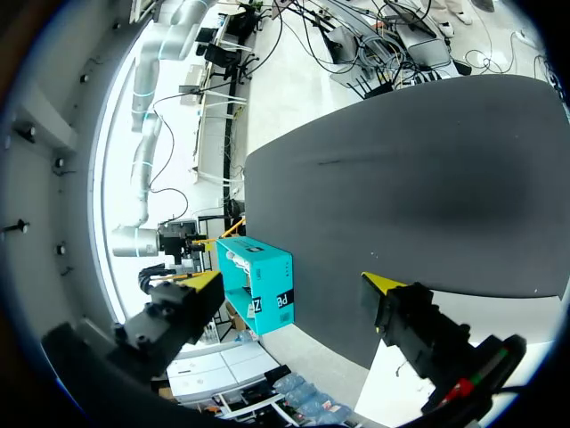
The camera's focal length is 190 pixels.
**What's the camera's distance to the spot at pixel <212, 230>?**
3.184 m

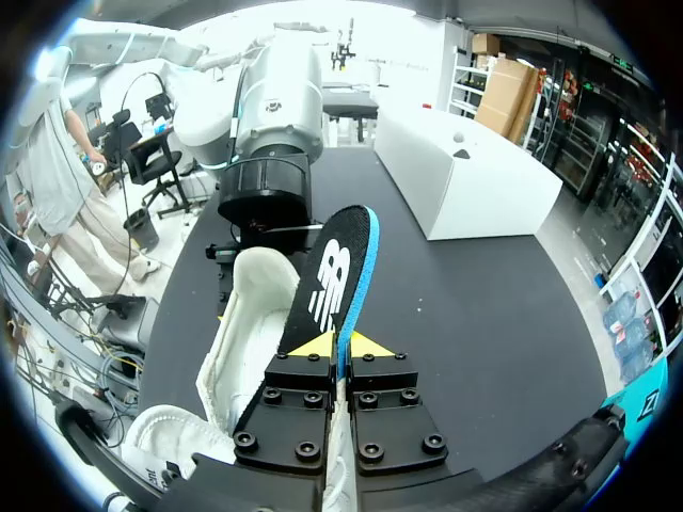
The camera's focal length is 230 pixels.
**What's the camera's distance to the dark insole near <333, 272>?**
0.129 m

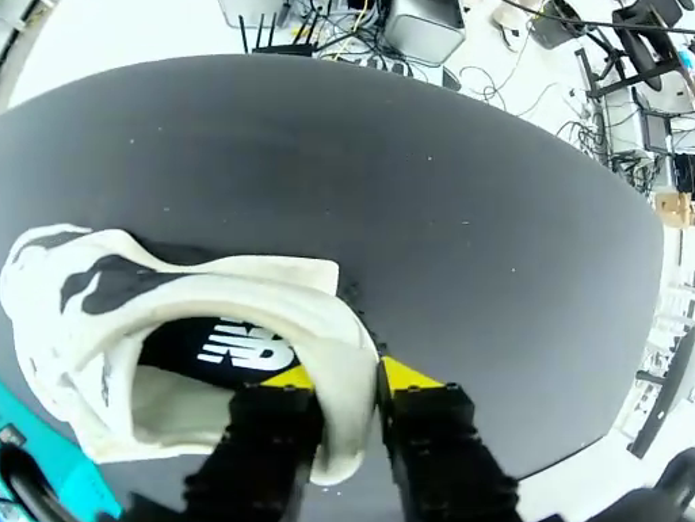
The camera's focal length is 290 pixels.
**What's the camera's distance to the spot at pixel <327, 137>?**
0.170 m

